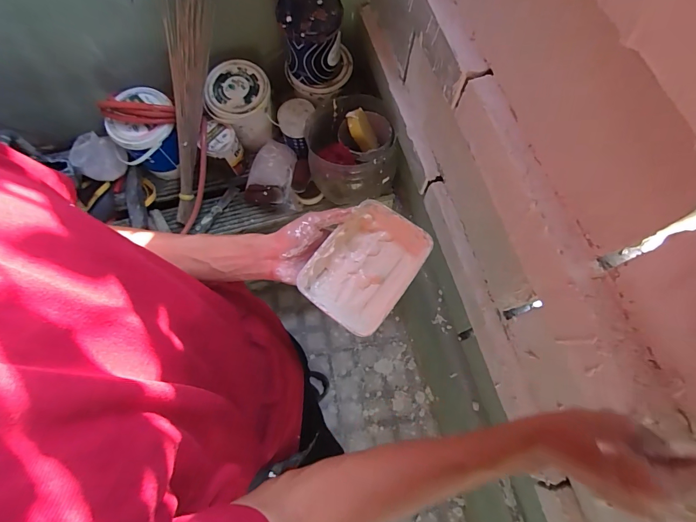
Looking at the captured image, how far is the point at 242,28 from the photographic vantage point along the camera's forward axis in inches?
41.84

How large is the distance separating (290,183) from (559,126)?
2.393 feet

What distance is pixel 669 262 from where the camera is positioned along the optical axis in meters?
0.354

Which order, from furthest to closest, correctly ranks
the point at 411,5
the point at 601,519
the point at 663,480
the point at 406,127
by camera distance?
the point at 406,127 → the point at 411,5 → the point at 601,519 → the point at 663,480

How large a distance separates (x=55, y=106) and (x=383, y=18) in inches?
34.52

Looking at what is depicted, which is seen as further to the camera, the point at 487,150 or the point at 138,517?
the point at 487,150

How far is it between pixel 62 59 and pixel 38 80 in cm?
8.7

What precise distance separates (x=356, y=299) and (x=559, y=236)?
0.859ft

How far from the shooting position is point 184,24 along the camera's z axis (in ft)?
2.728

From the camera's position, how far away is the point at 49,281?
20.8cm

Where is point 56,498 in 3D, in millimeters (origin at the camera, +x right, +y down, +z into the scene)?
(-135, 110, 166)

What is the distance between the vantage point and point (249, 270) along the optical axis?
17.26 inches

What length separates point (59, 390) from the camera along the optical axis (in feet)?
0.589

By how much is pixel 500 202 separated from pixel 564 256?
12.7 centimetres

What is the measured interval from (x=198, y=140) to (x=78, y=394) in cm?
90.8

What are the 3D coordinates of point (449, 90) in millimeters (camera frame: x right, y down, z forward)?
(170, -287, 606)

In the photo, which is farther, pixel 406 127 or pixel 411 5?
pixel 406 127

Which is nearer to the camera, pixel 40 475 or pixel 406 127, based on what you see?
pixel 40 475

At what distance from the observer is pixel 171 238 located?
429mm

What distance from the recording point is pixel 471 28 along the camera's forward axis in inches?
22.28

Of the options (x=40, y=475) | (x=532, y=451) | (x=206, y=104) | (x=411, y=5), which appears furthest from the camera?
(x=206, y=104)

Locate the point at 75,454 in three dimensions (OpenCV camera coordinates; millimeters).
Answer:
(-137, 97, 180)

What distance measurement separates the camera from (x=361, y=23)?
3.318 feet
